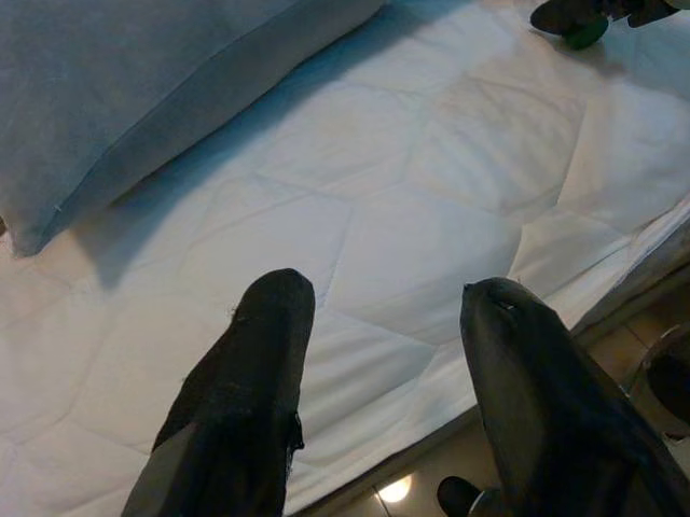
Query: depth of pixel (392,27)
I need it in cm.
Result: 41.3
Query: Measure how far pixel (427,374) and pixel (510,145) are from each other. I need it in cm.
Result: 19.2
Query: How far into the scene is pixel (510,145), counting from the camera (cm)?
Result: 34.9
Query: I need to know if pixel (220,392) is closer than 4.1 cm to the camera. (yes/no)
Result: No
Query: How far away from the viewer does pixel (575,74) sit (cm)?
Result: 36.3
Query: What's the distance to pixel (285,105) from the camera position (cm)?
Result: 39.0
